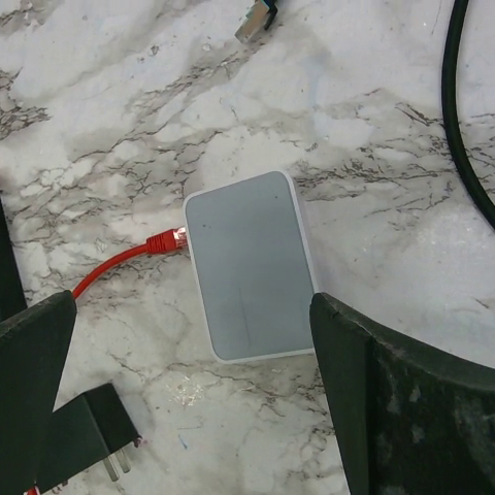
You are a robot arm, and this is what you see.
For alignment with the small black adapter block @ x=92, y=427, is a rightward move of the end effector required?
no

